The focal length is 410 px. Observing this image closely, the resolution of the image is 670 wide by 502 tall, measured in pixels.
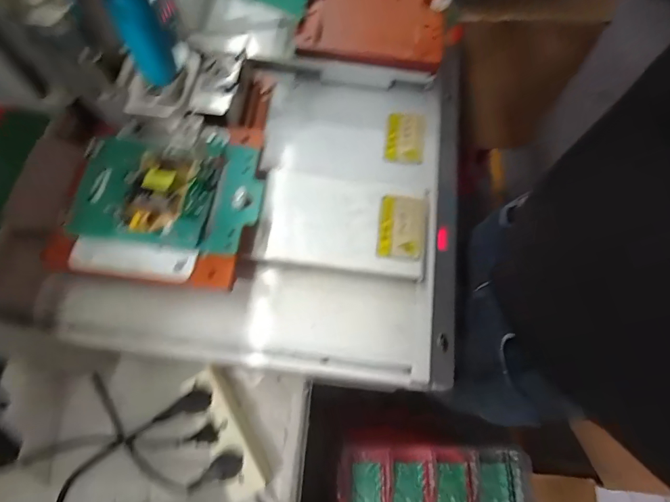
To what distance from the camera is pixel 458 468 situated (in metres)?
0.808

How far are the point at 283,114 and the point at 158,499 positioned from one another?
54.3 centimetres

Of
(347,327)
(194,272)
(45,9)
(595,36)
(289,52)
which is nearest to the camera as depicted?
(45,9)

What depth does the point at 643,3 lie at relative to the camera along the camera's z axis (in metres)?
0.718

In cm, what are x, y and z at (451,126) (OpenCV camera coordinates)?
(19.4, -20.7, 67.7)

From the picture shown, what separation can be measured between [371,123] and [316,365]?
347 mm

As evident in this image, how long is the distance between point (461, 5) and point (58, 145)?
678 millimetres

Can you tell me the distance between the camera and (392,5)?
588mm

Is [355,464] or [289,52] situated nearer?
[289,52]

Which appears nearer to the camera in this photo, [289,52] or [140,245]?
[140,245]

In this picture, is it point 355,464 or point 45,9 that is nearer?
point 45,9

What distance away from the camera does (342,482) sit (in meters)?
0.777

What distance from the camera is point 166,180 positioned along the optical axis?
0.431m

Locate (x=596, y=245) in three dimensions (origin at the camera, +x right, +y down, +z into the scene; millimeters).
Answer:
(248, -5, 386)

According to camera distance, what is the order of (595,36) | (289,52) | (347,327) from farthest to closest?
(595,36) > (289,52) > (347,327)

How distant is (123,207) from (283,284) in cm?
19.4

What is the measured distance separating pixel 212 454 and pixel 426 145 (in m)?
0.496

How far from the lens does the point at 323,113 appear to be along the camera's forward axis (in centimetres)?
59.1

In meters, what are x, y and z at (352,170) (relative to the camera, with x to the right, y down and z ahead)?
(0.023, -0.105, 0.531)

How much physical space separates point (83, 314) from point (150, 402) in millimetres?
185

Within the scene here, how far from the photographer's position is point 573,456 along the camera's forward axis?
114.8cm

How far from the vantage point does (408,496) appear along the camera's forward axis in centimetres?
78.7

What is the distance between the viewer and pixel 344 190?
509 mm
